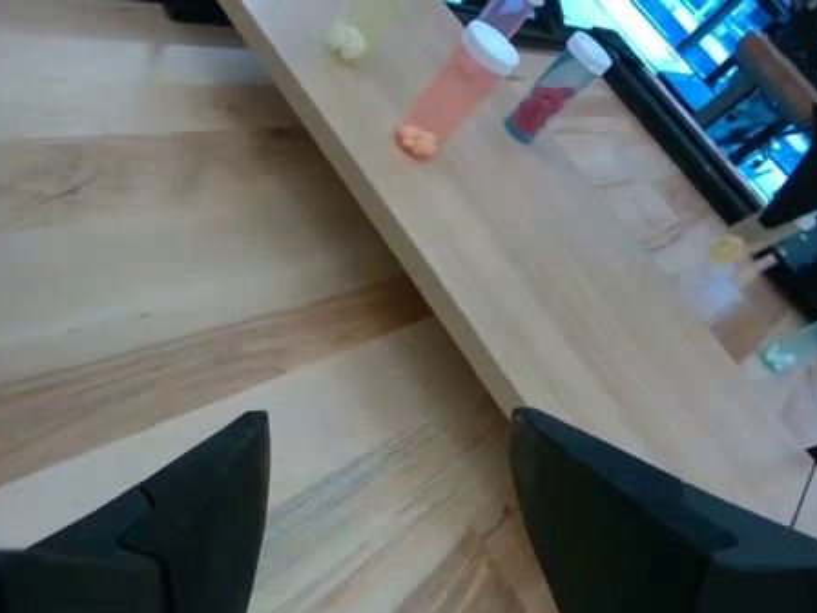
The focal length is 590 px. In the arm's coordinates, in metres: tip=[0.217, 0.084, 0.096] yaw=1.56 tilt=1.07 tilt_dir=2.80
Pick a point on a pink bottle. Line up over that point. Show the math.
Pink bottle: at (482, 61)
Going straight down, the gripper lands at: (189, 570)
Error right in the picture ≈ 0.062 m
Error up in the picture ≈ 0.193 m
Picture right, in the arm's axes = (cos(yaw), sin(yaw)) = (cos(1.56), sin(1.56)) = (0.011, 1.000)
Picture up, in the arm's axes = (-sin(yaw), cos(yaw)) = (-1.000, 0.011)
Move = error right × picture right + error up × picture up = 0.062 × (0.011, 1.000) + 0.193 × (-1.000, 0.011) = (-0.192, 0.064) m
Target = tip + move = (0.217, 0.084) + (-0.192, 0.064) = (0.025, 0.148) m
Distance to move = √((-0.192)² + 0.064²) = 0.202 m
Already lined up (within 0.02 m)? 0.202 ≥ 0.02, so no
